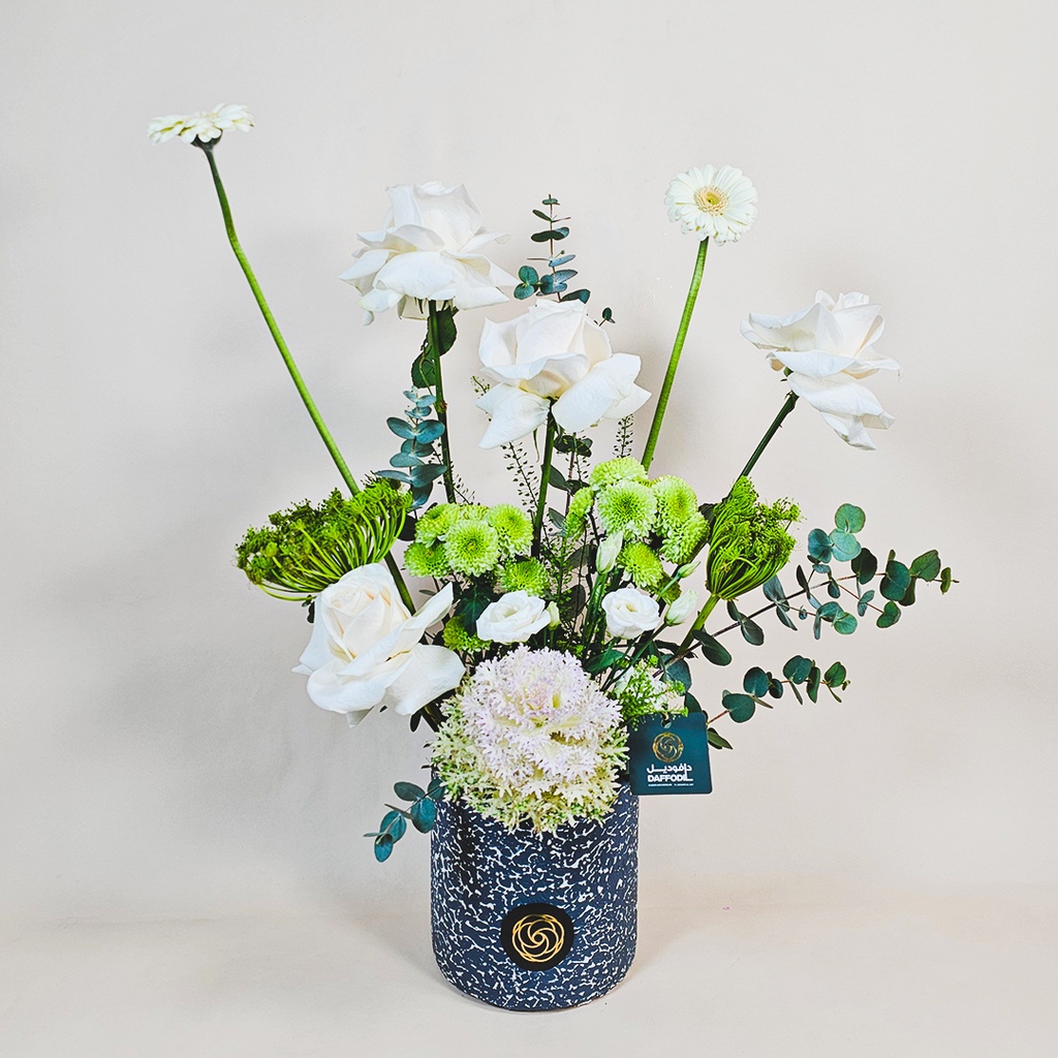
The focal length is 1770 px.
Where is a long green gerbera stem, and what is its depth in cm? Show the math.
Position in the image: (290, 359)
Opposite edges: (194, 143), (410, 610)
Size in pixels = √((410 - 194)² + (610 - 143)²) = 515 px
Physical size ≈ 33.6 cm
Depth = focal length · physical size / size in pixels = 1770 · 33.6 / 515 = 115.5 cm
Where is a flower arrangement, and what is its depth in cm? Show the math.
Position in the image: (573, 530)
Opposite edges: (230, 104), (713, 746)
Size in pixels = √((713 - 230)² + (746 - 104)²) = 803 px
Physical size ≈ 51.1 cm
Depth = focal length · physical size / size in pixels = 1770 · 51.1 / 803 = 112.6 cm
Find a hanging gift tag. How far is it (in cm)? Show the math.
Position in the image: (668, 755)
Opposite edges: (628, 765), (708, 746)
Size in pixels = √((708 - 628)² + (765 - 746)²) = 82 px
Physical size ≈ 5.2 cm
Depth = focal length · physical size / size in pixels = 1770 · 5.2 / 82 = 112.2 cm
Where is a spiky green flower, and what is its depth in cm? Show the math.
Position in the image: (321, 539)
Opposite edges: (246, 573), (410, 501)
Size in pixels = √((410 - 246)² + (573 - 501)²) = 179 px
Physical size ≈ 11.2 cm
Depth = focal length · physical size / size in pixels = 1770 · 11.2 / 179 = 110.7 cm
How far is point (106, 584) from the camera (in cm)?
134.0
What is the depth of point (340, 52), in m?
1.318
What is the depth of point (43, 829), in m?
1.340
